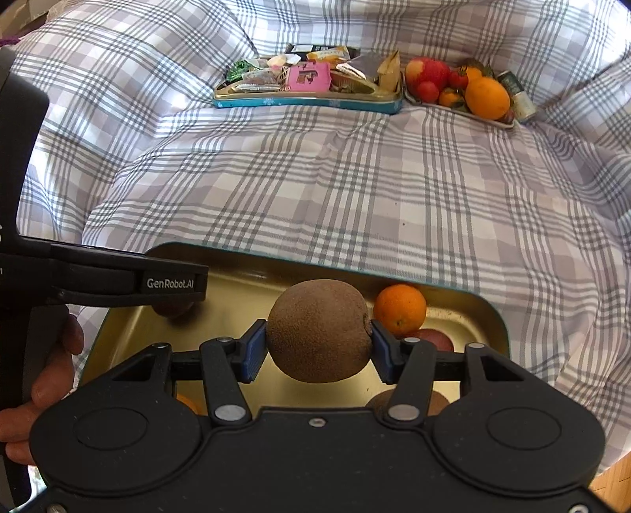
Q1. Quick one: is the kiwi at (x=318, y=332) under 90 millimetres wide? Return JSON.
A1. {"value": true}

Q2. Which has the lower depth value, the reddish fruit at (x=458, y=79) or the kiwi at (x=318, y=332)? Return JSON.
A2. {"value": "kiwi"}

